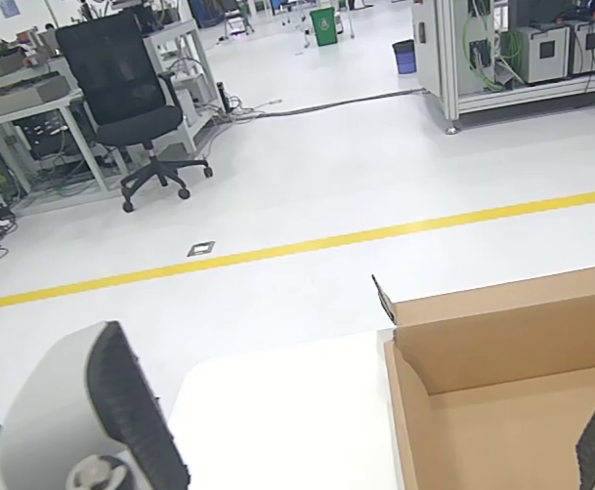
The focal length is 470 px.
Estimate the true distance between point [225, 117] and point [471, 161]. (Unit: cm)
249.7 cm.
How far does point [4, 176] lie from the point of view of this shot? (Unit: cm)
394.1 cm.
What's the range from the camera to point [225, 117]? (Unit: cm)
440.9 cm.
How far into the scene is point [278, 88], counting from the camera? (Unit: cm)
477.2 cm.
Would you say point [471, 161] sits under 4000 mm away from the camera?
Yes.
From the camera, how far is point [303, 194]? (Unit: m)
2.694 m.
